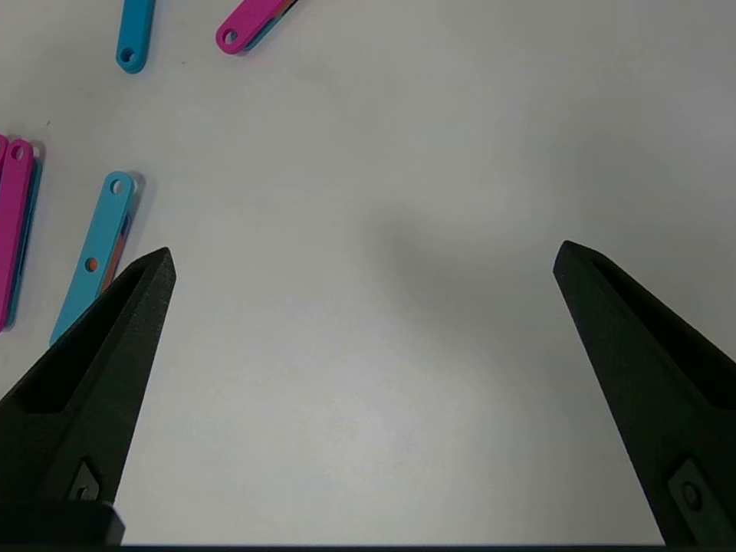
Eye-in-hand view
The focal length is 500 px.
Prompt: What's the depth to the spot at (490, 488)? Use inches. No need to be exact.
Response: 10 inches

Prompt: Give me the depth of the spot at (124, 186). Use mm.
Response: 292 millimetres

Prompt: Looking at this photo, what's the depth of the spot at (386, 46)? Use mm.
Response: 284 millimetres

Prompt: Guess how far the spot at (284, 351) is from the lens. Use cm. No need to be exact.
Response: 28 centimetres

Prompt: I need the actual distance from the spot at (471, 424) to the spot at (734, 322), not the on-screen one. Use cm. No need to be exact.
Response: 13 centimetres

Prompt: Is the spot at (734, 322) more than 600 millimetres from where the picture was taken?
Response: No

